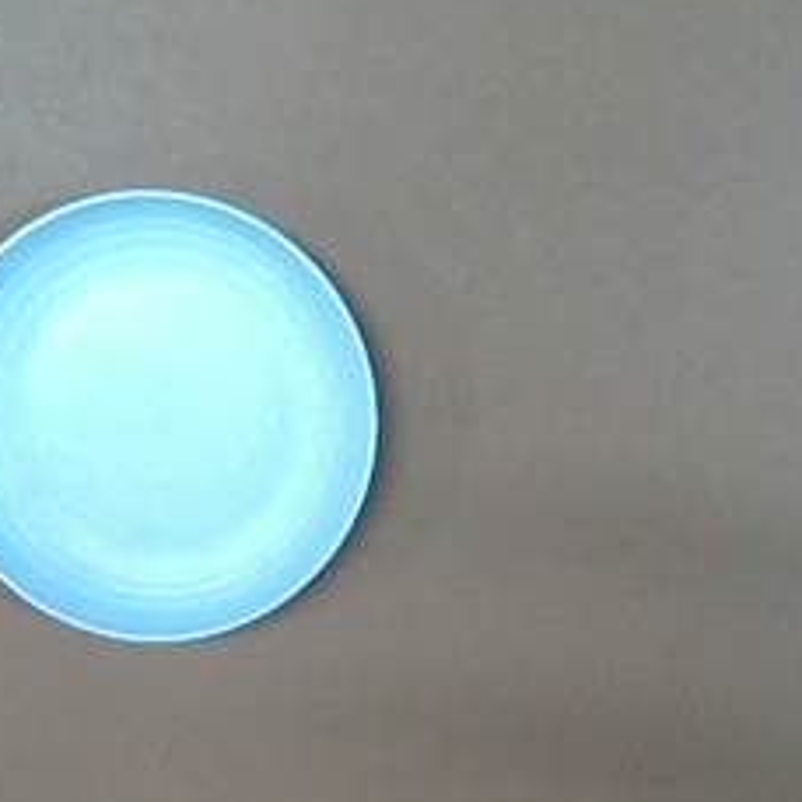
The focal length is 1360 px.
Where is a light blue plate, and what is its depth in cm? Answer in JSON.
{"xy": [152, 379], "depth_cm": 61.4}
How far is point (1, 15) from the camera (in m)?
0.588
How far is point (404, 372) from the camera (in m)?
0.619
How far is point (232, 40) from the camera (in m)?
0.589
